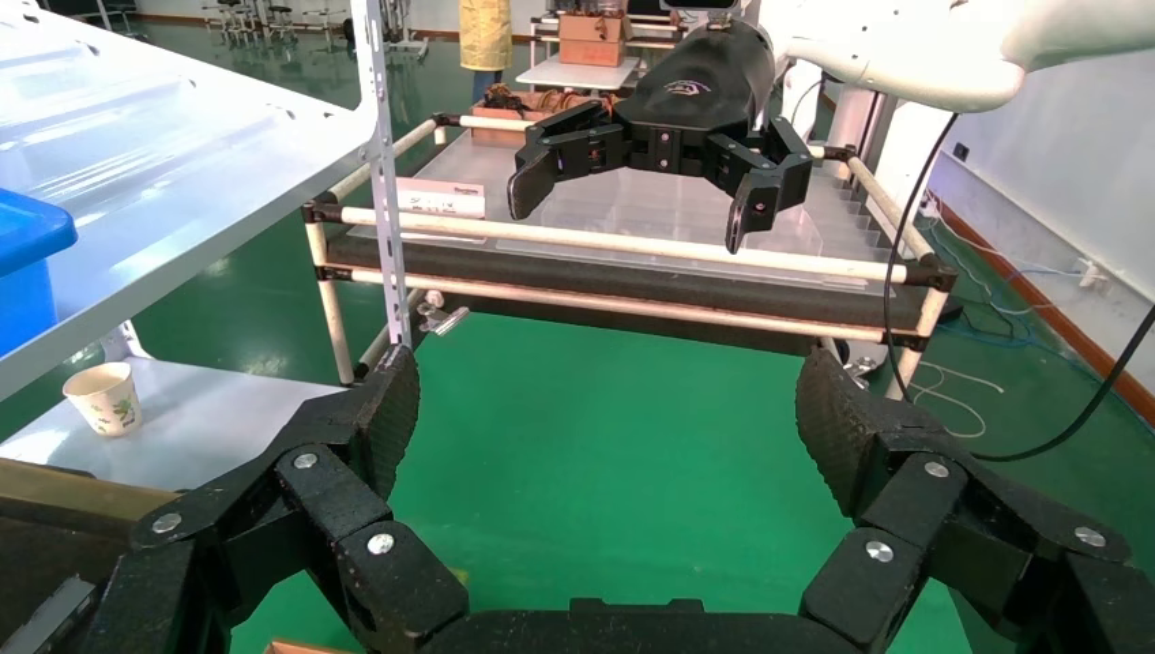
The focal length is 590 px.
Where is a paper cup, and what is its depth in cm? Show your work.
Position in the image: (98, 388)
Opposite edges: (92, 367), (115, 435)
Size in pixels = √((115 − 92)² + (435 − 367)²) = 72 px
Actual size ≈ 10.1 cm
Depth = focal length × actual size / size in pixels = 590 × 10.1 / 72 = 82.8 cm
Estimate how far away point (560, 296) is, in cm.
103.2
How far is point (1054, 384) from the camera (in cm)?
207.1
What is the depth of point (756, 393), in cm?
74.5
